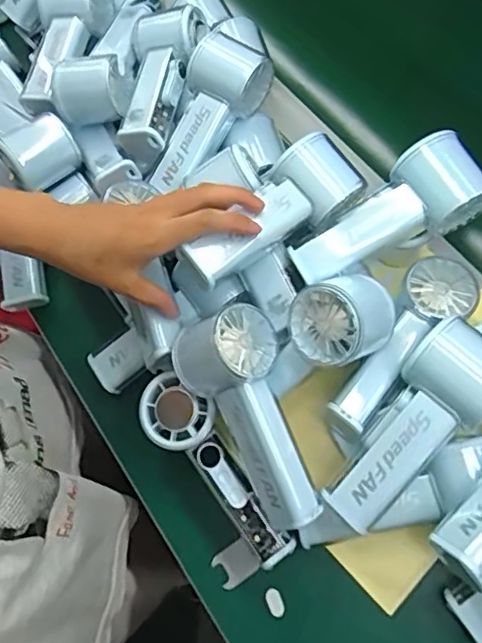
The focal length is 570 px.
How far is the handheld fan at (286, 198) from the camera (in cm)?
43.5
